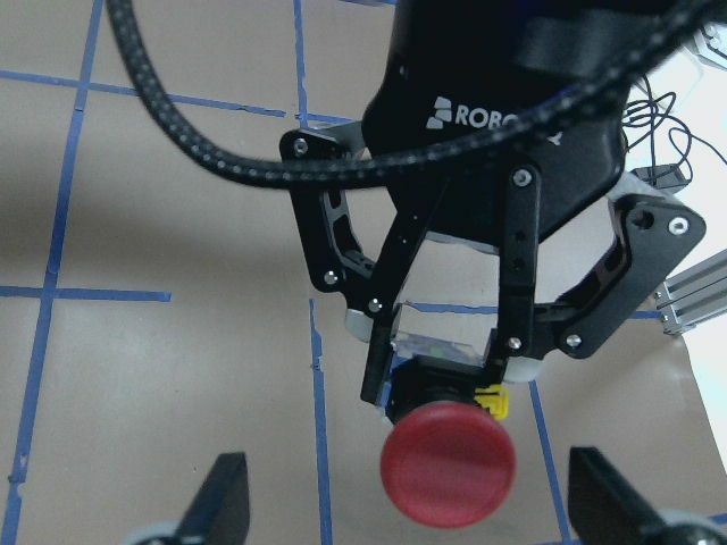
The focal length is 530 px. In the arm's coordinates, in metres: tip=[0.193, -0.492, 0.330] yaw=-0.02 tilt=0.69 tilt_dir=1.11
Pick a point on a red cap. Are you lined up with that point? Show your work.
Red cap: pixel (446, 460)
Where the gripper would land, going straight down: (404, 462)
Offset right in the image ≈ 0.008 m
Offset up in the image ≈ -0.002 m
Image right, in the arm's axes = (cos(yaw), sin(yaw)) = (cos(-0.02), sin(-0.02)) = (1.000, -0.020)
Image up, in the arm's axes = (-sin(yaw), cos(yaw)) = (0.020, 1.000)
Move = offset right * image right + offset up * image up = 0.008 * (1.000, -0.020) + (-0.002) * (0.020, 1.000) = (0.008, -0.002) m
Target = tip + move = (0.193, -0.492) + (0.008, -0.002) = (0.201, -0.494) m
Distance to move = sqrt(0.008^2 + (-0.002)^2) = 0.008 m
Lined up (within 0.02 m)? 0.008 < 0.02, so yes
